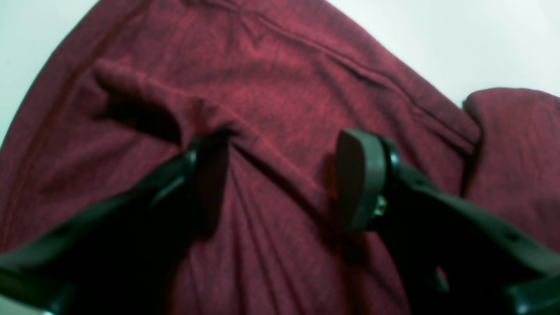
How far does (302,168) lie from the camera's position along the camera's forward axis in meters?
0.123

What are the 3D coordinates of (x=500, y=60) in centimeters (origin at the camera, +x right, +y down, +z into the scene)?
(14.5, -6.7, 15.7)

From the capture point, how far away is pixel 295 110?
0.438 feet

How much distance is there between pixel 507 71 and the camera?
0.157 metres

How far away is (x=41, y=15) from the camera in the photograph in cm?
11.8

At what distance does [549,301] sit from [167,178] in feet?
0.302

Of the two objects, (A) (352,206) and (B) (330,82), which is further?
(B) (330,82)

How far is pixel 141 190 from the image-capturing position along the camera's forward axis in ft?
0.219

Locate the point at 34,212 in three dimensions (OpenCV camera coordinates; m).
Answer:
(-0.109, 0.023, 0.102)

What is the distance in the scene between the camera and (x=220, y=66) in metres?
0.133

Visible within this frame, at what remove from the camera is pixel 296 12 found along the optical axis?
0.143 m

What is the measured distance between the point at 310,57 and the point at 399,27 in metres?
0.065

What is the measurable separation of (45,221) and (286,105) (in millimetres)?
124

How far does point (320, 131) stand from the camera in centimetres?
13.3

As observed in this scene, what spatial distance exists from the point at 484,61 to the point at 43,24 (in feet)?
0.845

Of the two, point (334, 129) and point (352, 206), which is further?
point (334, 129)

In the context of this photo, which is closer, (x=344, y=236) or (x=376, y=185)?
(x=376, y=185)

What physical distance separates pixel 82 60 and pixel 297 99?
113mm

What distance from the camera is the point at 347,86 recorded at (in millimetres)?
137

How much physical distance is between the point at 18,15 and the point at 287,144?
151 millimetres

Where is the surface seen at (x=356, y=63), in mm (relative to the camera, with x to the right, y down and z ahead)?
(42, -57, 139)
